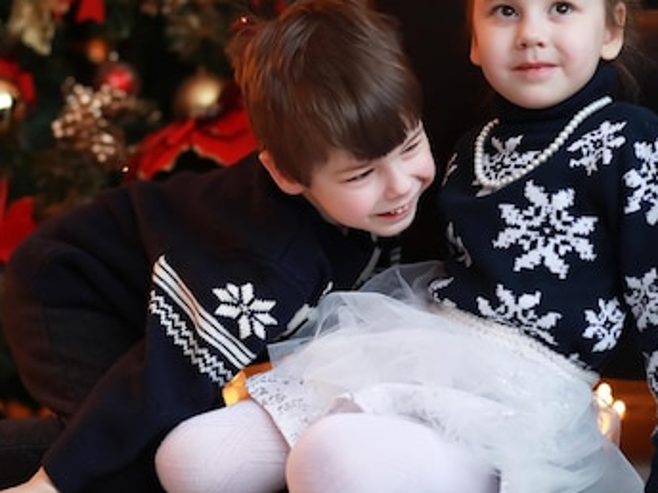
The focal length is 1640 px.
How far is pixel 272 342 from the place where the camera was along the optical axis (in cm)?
146

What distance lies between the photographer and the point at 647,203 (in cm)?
139

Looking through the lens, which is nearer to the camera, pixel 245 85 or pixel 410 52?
pixel 245 85

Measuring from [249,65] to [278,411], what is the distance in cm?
30

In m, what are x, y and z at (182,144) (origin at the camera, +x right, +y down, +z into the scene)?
(-0.18, -0.12, 1.98)

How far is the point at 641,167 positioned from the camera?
4.60 ft

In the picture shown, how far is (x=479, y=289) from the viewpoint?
1.45m

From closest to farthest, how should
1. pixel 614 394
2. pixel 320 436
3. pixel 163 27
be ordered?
pixel 320 436, pixel 163 27, pixel 614 394

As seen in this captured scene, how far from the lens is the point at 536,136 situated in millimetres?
1463

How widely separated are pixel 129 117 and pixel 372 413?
820mm

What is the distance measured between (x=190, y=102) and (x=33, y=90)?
0.21m

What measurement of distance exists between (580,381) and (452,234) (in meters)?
0.17

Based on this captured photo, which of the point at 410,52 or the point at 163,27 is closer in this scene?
the point at 410,52

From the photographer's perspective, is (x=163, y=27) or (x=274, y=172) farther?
(x=163, y=27)

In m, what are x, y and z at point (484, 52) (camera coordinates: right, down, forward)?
(0.14, -0.17, 1.46)

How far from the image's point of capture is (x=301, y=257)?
4.65 feet

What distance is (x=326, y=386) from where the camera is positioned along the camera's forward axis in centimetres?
142

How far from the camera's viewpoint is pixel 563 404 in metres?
1.41

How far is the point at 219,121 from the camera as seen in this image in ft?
6.62

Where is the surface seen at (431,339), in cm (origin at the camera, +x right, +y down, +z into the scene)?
(9, 8, 141)

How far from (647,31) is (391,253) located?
33 cm

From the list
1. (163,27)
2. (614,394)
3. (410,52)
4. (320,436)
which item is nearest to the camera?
(320,436)

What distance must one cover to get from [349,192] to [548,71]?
0.21 m
